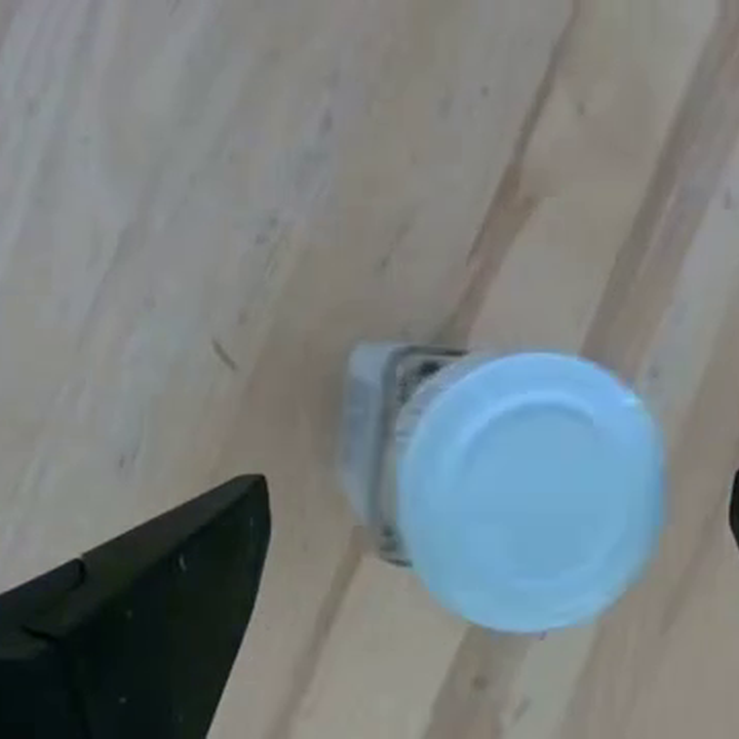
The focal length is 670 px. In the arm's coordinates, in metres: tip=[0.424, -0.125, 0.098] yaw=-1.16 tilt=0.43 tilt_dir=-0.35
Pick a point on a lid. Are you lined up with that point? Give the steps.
Lid: at (532, 462)
Spot straight below the gripper: (495, 492)
Gap right in the image ≈ 0.004 m
Gap up in the image ≈ 0.006 m
Image right, in the arm's axes = (cos(yaw), sin(yaw)) = (cos(-1.16), sin(-1.16)) = (0.399, -0.917)
Image up, in the arm's axes = (-sin(yaw), cos(yaw)) = (0.917, 0.399)
Move = gap right * image right + gap up * image up = 0.004 * (0.399, -0.917) + 0.006 * (0.917, 0.399) = (0.007, -0.001) m
Goal = tip + move = (0.424, -0.125) + (0.007, -0.001) = (0.431, -0.126) m
Distance to move = sqrt(0.007^2 + (-0.001)^2) = 0.007 m
Lined up (within 0.02 m)? 0.007 < 0.02, so yes
